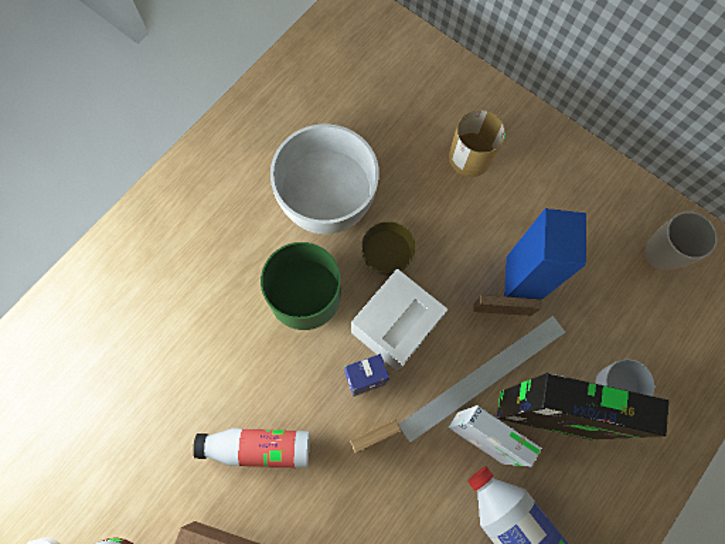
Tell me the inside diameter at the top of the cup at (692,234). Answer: 6 cm.
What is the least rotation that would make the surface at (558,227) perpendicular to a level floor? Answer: 90°.
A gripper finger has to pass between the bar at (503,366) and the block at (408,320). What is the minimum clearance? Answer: 6 cm.
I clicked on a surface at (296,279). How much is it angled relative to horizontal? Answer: 0°.
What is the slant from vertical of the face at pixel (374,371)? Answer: 90°.
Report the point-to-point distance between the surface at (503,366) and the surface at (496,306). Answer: 8 cm.
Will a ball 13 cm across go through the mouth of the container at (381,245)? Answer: No.
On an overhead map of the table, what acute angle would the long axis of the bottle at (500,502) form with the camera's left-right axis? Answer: 53°.
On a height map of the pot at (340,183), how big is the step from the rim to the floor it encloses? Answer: 6 cm.
